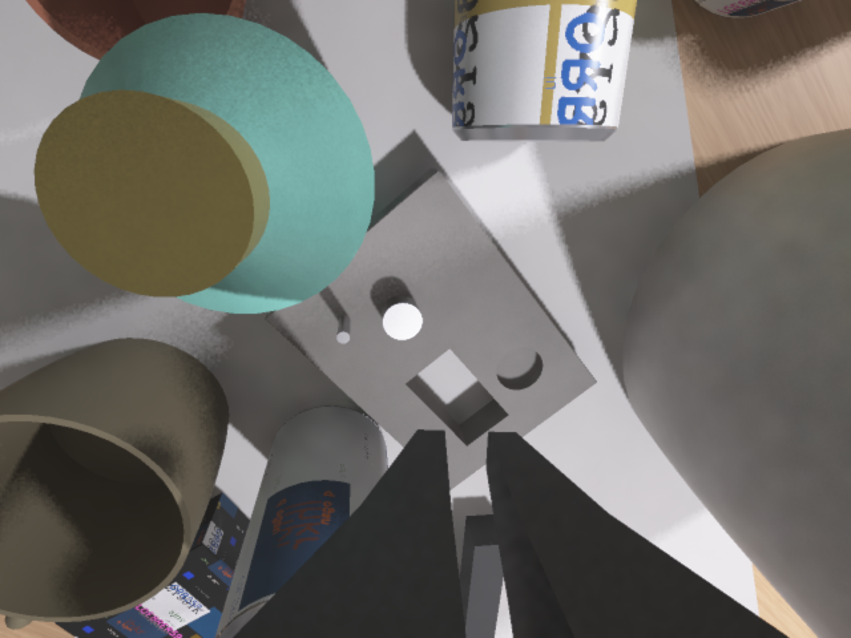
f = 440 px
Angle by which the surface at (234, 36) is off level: 54°
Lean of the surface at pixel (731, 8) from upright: 0°
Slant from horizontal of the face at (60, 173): 0°
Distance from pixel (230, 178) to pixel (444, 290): 16 cm
